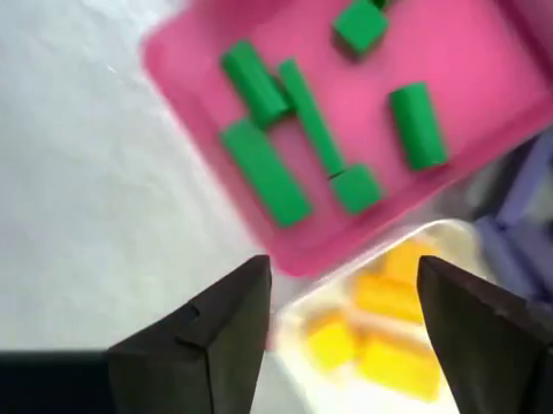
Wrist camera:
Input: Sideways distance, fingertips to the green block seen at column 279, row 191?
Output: The sideways correction needed to align the end effector with the green block seen at column 279, row 191 is 3.4 centimetres left.
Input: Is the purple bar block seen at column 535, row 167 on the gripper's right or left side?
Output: Compared with the jaws, the purple bar block seen at column 535, row 167 is off to the right.
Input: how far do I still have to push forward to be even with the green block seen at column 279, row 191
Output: Projected onto the approach axis, the distance from the fingertips to the green block seen at column 279, row 191 comes to 17.5 centimetres.
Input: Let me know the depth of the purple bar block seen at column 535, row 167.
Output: The purple bar block seen at column 535, row 167 is at a depth of 27.2 centimetres.
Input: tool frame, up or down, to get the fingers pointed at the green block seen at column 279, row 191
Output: To aim directly at the green block seen at column 279, row 191, the end effector must shift, in its own frame, down.
